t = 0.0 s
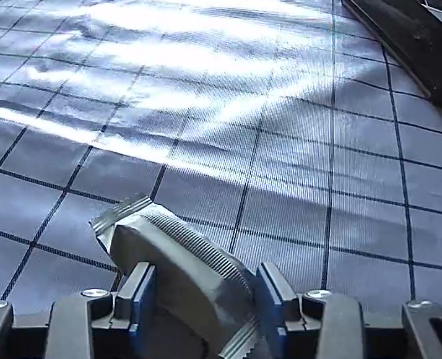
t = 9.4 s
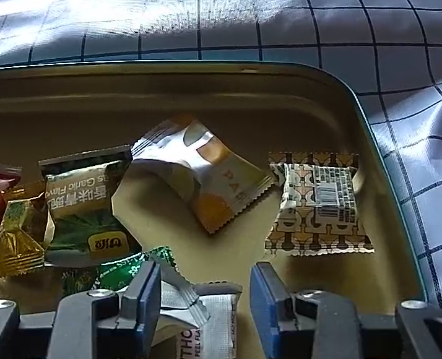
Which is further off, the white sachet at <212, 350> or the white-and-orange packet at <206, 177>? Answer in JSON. {"estimate": "white-and-orange packet"}
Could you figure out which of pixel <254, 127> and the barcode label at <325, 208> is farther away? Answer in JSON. {"estimate": "pixel <254, 127>"}
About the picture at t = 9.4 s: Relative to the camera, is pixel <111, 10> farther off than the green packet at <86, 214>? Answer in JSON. {"estimate": true}
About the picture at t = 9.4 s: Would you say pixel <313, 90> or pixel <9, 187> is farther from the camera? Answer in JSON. {"estimate": "pixel <313, 90>"}
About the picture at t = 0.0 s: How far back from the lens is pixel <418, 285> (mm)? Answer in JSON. {"estimate_mm": 170}
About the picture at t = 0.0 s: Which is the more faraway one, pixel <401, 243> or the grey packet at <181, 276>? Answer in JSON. {"estimate": "pixel <401, 243>"}
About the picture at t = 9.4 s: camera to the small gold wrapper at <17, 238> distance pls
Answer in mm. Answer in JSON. {"estimate_mm": 200}
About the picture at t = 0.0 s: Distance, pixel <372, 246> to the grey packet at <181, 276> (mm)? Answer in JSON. {"estimate_mm": 92}
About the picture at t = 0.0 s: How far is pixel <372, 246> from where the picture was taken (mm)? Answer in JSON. {"estimate_mm": 183}
